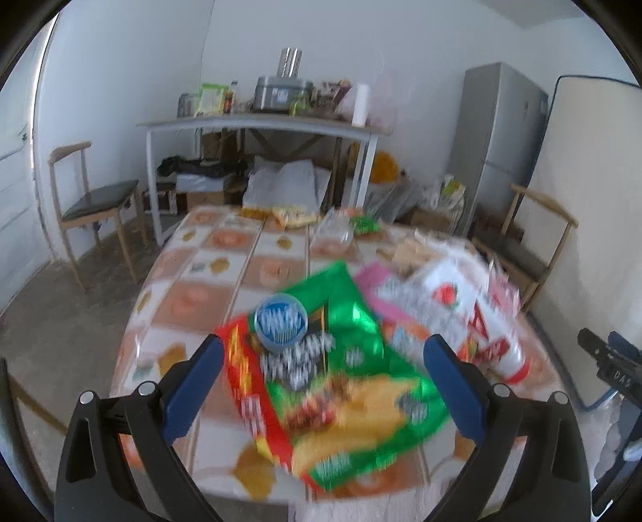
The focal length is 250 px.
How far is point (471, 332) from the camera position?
9.51 inches

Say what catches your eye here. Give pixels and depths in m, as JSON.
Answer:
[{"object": "green snack bag", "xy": [353, 394], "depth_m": 0.178}, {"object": "table", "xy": [225, 273], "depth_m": 0.354}]

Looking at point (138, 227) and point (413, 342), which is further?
point (138, 227)

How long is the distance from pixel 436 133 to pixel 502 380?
222.8 cm

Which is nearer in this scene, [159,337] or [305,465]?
[305,465]

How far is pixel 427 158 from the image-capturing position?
75.79 inches

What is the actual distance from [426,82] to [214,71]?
76.08 inches

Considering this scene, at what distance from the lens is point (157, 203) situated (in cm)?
111.8

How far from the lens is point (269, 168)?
1.455 meters

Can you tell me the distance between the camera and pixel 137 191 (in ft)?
3.290

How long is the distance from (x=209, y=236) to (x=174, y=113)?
2.049 meters

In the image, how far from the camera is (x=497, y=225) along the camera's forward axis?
3.911ft

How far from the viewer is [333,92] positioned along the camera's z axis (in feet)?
3.236

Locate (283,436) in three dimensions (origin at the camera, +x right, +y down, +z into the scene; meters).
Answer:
(-0.028, 0.125, 0.155)

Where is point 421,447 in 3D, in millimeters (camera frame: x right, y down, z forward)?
(91, 160, 168)

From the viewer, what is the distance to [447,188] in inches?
69.46

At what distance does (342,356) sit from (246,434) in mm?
110

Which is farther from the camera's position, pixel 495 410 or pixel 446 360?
pixel 446 360
